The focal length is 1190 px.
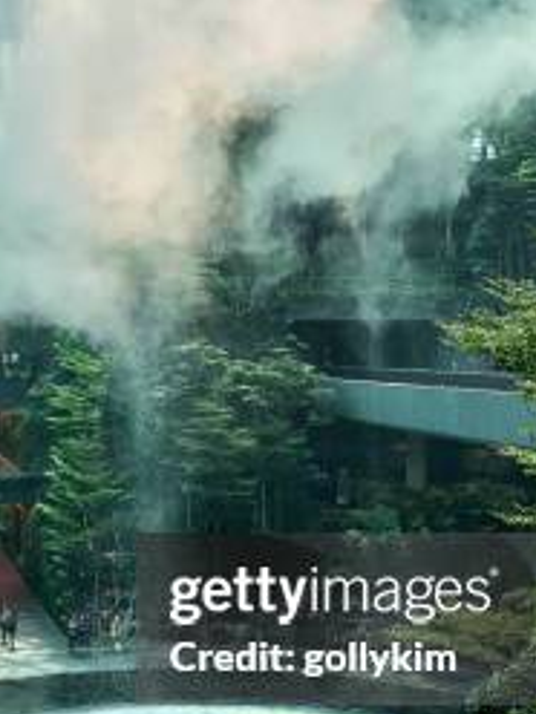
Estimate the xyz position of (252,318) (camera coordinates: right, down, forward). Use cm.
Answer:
(-71, -168, 5102)

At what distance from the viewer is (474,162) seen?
69813 millimetres

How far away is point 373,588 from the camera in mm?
10760

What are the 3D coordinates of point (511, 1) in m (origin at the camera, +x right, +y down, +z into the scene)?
(15.52, -22.80, 76.48)

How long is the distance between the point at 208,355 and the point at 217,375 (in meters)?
0.91

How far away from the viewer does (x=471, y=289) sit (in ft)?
205

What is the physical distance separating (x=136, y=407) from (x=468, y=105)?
33.2m

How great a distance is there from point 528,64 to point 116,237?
37144 mm

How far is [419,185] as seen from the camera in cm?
6721

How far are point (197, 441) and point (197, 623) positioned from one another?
34.4 meters

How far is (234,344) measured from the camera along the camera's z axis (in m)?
50.1

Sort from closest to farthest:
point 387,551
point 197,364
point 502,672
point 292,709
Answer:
point 387,551
point 502,672
point 292,709
point 197,364

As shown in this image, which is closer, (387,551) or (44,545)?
(387,551)

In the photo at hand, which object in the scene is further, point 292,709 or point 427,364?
point 427,364

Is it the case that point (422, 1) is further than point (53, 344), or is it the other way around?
point (422, 1)

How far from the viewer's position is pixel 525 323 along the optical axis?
1248 cm

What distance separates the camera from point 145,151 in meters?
51.5

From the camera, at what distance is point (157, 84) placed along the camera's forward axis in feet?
166

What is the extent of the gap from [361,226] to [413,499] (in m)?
19.9

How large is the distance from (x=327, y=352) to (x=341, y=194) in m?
8.58

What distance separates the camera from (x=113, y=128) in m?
50.7

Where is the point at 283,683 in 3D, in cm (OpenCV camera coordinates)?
(26, 582, 2137)

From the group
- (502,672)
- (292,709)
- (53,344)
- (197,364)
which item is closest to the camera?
(502,672)
